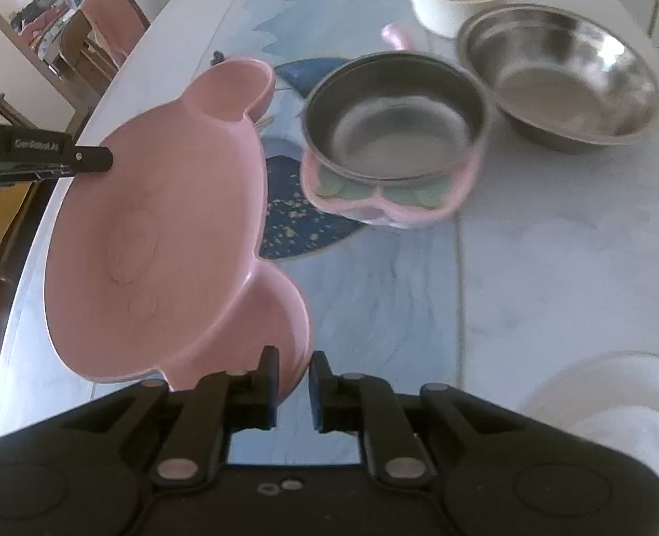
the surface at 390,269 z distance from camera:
26.8 centimeters
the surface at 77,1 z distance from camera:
197.0 centimeters
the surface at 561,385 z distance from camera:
20.1 centimeters
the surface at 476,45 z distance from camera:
28.7 centimeters
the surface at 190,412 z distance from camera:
7.2 centimeters
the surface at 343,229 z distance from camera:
29.0 centimeters
